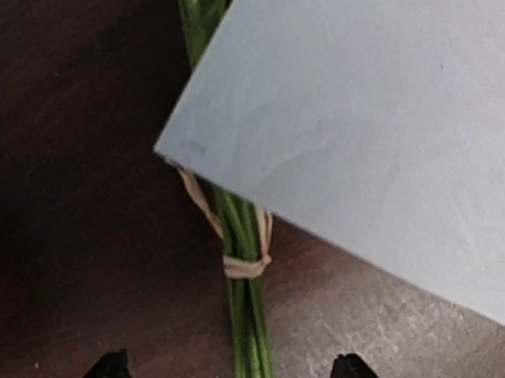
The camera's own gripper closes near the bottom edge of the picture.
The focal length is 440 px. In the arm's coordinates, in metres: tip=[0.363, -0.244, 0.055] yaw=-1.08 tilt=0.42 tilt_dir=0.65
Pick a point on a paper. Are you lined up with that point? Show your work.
Paper: at (409, 86)
Where the gripper would land: (239, 315)
Error right in the image ≈ 0.054 m
Error up in the image ≈ 0.073 m
Image right, in the arm's axes = (cos(yaw), sin(yaw)) = (cos(-1.08), sin(-1.08)) = (0.471, -0.882)
Image up, in the arm's axes = (-sin(yaw), cos(yaw)) = (0.882, 0.471)
Move = error right · image right + error up · image up = 0.054 · (0.471, -0.882) + 0.073 · (0.882, 0.471) = (0.090, -0.013) m
Goal = tip + move = (0.363, -0.244) + (0.090, -0.013) = (0.453, -0.257) m
Distance to move = √(0.090² + (-0.013)²) = 0.091 m
Lined up (within 0.02 m)? 0.091 ≥ 0.02, so no
